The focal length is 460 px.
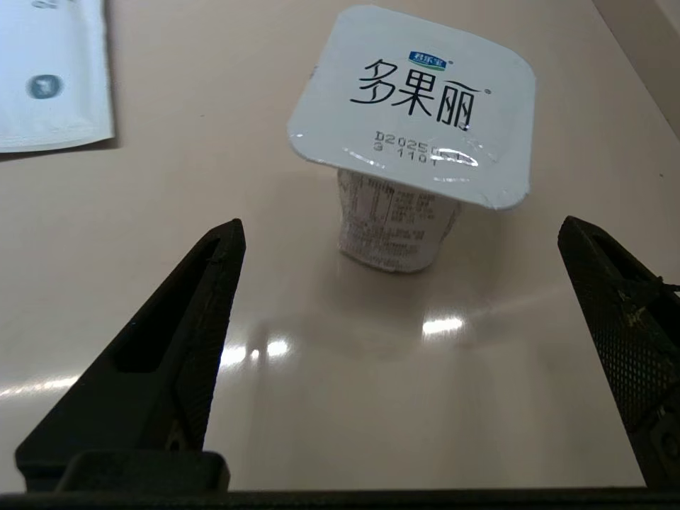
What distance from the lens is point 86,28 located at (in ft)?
0.72

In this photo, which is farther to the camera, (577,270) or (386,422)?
(386,422)

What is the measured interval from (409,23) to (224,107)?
99 millimetres

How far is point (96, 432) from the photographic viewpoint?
66 millimetres

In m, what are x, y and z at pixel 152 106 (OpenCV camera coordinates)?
(-0.082, -0.065, 0.208)

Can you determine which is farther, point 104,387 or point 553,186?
point 553,186

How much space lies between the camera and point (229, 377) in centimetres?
15.4

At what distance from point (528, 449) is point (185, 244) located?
13.9 centimetres

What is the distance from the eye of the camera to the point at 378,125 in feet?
0.41

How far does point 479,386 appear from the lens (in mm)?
156

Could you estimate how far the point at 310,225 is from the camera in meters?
0.18

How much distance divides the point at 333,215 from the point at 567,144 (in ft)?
0.38

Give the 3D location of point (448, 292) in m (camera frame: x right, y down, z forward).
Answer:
(0.041, 0.014, 0.172)

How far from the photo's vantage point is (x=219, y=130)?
20.3cm

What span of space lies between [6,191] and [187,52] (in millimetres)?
100

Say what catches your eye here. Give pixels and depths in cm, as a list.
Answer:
- cup [411, 127]: 12.6 cm

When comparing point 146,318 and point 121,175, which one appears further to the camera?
point 121,175

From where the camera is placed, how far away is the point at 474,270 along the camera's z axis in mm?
177
